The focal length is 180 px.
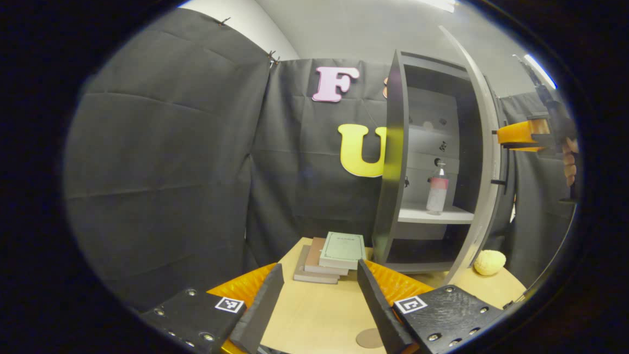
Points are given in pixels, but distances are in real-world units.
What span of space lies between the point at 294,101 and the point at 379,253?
3.444 feet

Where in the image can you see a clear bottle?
[438, 188]

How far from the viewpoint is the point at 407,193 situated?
27.96 inches

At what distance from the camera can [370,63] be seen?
3.103 feet

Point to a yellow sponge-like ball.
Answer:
[489,262]

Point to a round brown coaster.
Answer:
(368, 337)

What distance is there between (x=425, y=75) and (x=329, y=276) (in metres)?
0.974

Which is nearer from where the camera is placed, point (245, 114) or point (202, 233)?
point (202, 233)

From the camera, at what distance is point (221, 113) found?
2.532 ft

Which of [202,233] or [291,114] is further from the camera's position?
[291,114]

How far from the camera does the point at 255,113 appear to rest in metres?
0.987

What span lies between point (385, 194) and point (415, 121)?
1.410 feet

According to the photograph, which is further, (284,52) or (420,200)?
(284,52)

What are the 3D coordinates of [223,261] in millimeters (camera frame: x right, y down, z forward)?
(-522, 543, 779)

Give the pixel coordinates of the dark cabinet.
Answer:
[395,158]

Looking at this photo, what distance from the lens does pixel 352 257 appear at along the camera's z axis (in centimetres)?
59.2

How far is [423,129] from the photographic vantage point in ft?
2.213

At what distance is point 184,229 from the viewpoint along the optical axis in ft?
1.986

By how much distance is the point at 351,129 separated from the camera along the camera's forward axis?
3.060 ft

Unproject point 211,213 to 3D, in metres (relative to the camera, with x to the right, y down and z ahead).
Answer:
(-0.525, 0.206, 0.750)

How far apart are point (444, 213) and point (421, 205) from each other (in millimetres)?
130

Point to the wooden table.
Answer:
(315, 317)
